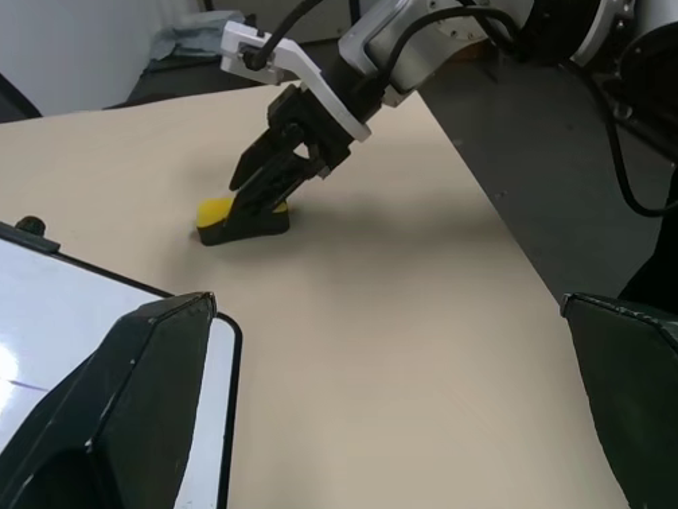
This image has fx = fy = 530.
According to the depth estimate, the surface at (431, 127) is 20.5 inches from the camera.
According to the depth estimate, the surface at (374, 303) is 13.3 inches from the camera.
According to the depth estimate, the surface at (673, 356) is 2.7 inches from the camera.
